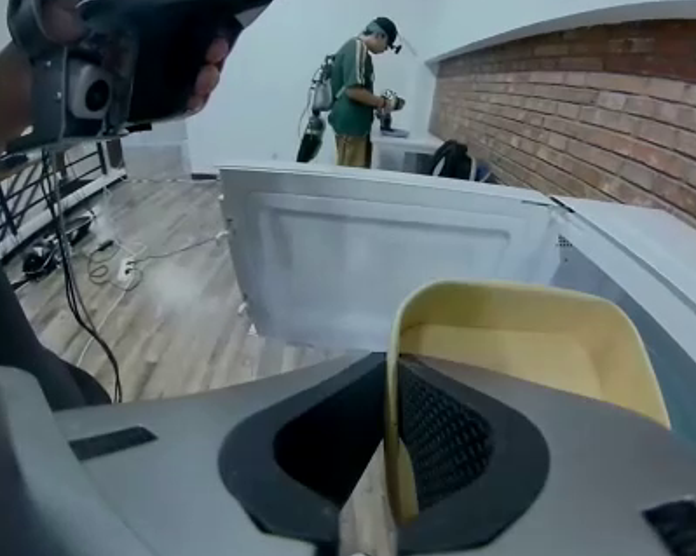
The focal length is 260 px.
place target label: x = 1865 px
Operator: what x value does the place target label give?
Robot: 1865 px
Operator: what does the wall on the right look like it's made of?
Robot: brick
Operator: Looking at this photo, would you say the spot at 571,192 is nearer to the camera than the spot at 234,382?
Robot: Yes.
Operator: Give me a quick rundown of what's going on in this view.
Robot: In the foreground, gripper jaws are closed on the rim of a yellow container beside an open white panel that looks like an appliance door. Behind it, a person in a green shirt and dark cap stands at a white surface with a handheld device. The room has a wood-look floor, white walls and a brick section on the right, with cables lying on the floor to the left.
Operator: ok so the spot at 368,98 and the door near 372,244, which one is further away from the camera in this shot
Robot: spot at 368,98
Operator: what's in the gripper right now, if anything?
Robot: the rim of a yellow container
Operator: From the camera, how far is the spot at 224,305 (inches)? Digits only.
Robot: 57.5
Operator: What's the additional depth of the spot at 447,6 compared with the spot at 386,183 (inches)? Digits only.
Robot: 35.9
